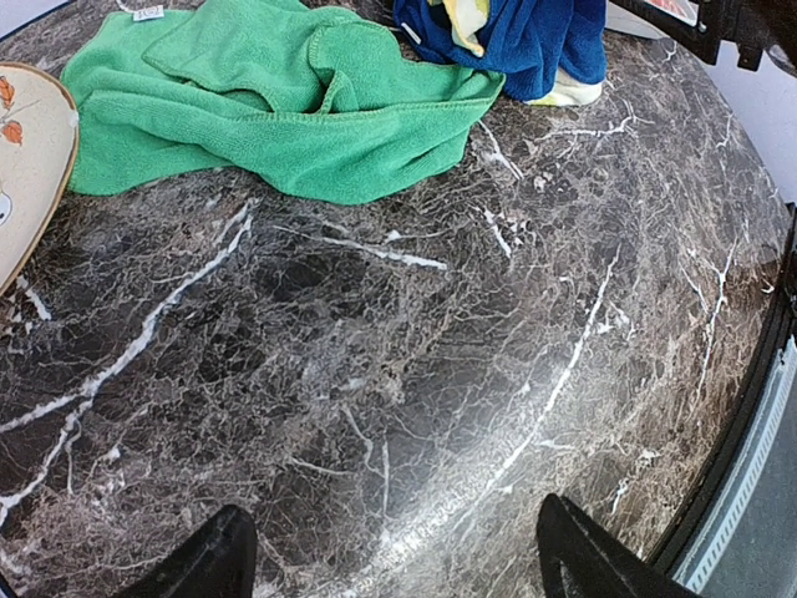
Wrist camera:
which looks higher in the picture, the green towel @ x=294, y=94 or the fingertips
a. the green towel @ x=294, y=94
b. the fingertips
a
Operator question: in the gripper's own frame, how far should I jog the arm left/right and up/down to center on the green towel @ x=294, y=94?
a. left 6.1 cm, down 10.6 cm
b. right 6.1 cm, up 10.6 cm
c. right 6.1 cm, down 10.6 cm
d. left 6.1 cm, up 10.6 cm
d
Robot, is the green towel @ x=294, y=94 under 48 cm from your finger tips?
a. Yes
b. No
a
